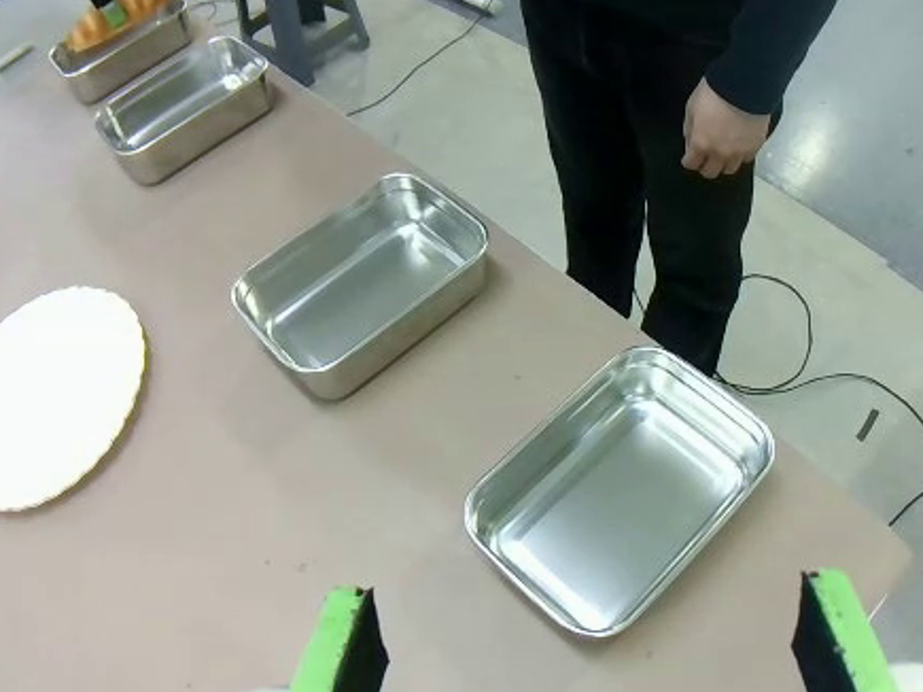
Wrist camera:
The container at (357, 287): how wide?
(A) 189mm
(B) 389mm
(A)

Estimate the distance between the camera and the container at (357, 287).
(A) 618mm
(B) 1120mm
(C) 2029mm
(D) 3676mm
(A)

